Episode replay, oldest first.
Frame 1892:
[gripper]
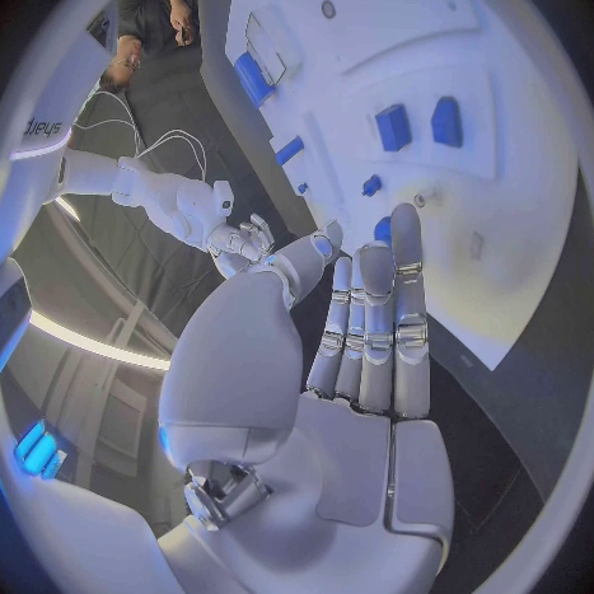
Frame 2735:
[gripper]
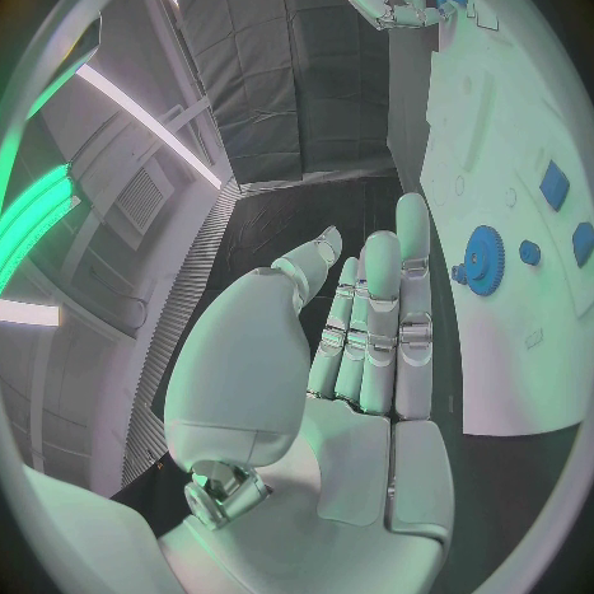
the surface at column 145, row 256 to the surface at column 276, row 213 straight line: 1427 mm
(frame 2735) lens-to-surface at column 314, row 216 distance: 965 mm
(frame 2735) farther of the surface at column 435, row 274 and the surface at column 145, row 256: the surface at column 145, row 256
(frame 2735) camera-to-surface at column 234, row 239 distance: 1120 mm
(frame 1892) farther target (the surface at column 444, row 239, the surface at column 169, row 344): the surface at column 169, row 344
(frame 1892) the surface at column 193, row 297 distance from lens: 1089 mm
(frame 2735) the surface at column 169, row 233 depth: 1450 mm
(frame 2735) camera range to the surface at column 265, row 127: 908 mm
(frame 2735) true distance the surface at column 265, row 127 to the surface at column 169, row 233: 1267 mm
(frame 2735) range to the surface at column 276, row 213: 1092 mm
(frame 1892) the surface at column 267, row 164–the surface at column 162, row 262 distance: 977 mm
